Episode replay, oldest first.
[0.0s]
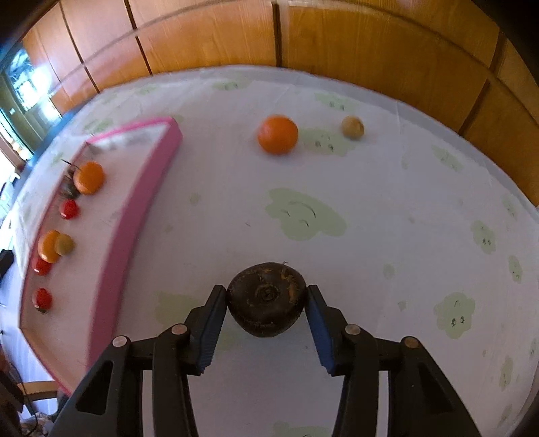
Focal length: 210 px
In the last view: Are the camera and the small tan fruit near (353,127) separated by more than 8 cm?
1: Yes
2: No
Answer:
1
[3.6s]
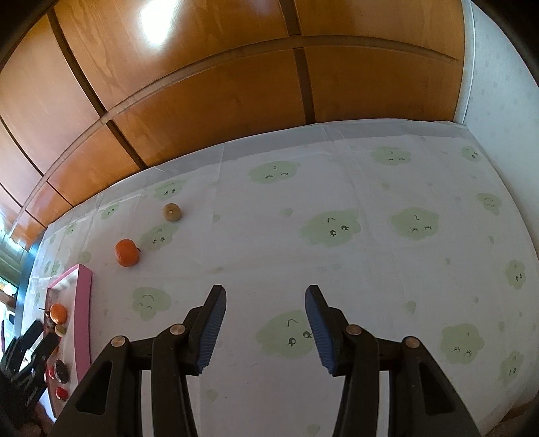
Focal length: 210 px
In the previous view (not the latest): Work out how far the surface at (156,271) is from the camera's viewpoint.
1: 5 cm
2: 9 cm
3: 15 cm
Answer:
3
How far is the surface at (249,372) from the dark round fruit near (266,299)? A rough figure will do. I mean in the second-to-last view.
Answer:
6 cm
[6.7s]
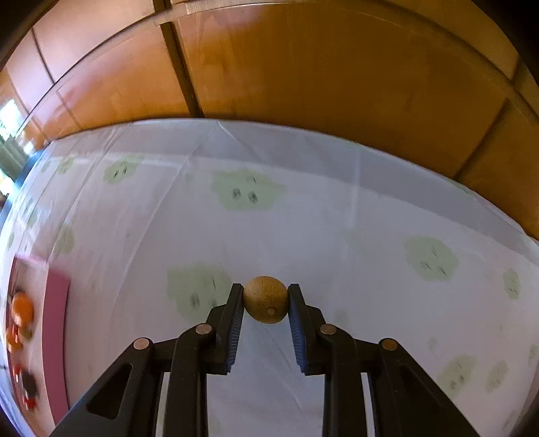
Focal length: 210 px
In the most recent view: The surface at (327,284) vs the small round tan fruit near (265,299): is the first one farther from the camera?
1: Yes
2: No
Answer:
1
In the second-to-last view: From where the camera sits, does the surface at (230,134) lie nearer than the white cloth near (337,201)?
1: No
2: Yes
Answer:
1
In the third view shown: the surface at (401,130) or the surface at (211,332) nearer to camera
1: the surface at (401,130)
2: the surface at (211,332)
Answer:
2
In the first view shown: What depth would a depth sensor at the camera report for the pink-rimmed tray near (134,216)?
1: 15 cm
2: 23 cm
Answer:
1
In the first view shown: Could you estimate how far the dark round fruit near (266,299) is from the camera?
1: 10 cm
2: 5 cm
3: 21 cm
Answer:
1
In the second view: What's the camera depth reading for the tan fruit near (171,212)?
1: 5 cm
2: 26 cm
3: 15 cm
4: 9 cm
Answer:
2
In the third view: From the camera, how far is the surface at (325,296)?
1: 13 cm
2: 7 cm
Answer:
1
